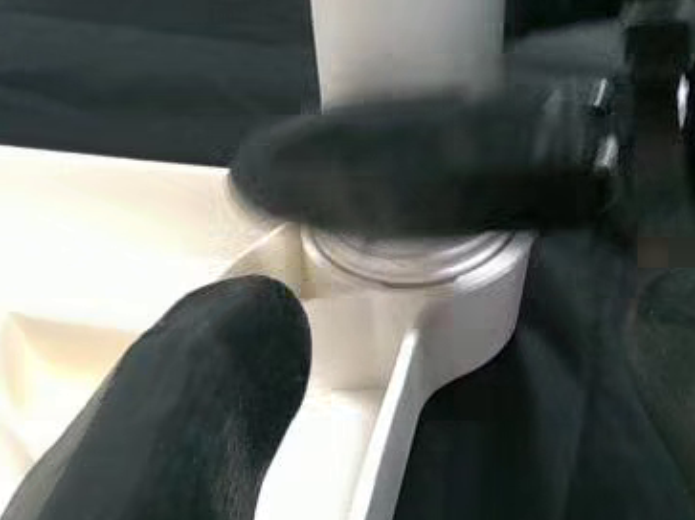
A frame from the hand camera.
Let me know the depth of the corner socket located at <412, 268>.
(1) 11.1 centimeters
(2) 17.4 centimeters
(2) 17.4 centimeters
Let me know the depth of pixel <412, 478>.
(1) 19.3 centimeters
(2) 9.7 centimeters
(1) 19.3 centimeters
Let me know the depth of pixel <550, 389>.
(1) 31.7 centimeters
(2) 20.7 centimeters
(2) 20.7 centimeters
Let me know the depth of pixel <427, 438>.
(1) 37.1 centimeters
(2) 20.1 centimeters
(2) 20.1 centimeters
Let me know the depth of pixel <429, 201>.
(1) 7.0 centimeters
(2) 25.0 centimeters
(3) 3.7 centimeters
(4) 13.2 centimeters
(4) 13.2 centimeters
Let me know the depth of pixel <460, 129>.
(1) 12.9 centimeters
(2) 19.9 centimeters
(1) 12.9 centimeters
